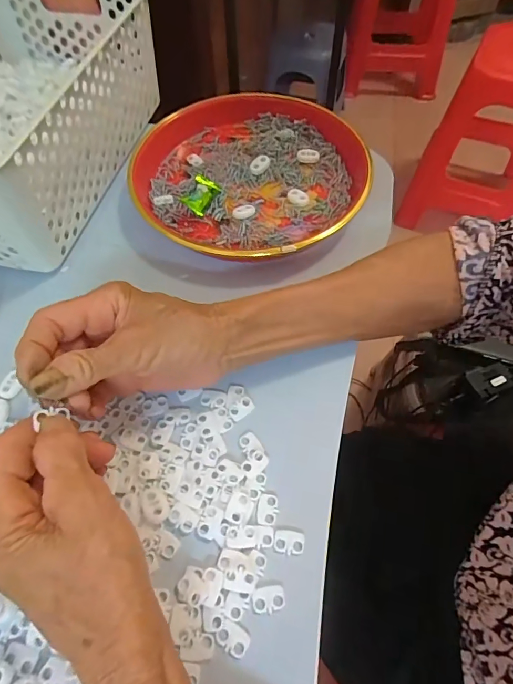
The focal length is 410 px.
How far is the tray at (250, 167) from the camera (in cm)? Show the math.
Edge pixels: (128, 176), (371, 176)
Physical span ≈ 23.0 cm
Span in the image = 371 - 128 = 243 px
Depth = focal length * physical span / span in the image = 410 * 23.0 / 243 = 38.8 cm
